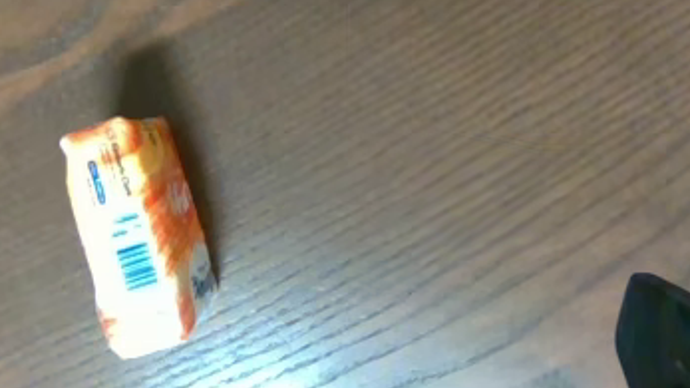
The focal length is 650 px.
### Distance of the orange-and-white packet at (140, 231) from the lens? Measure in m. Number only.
0.205

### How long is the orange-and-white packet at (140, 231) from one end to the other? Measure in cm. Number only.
7.4

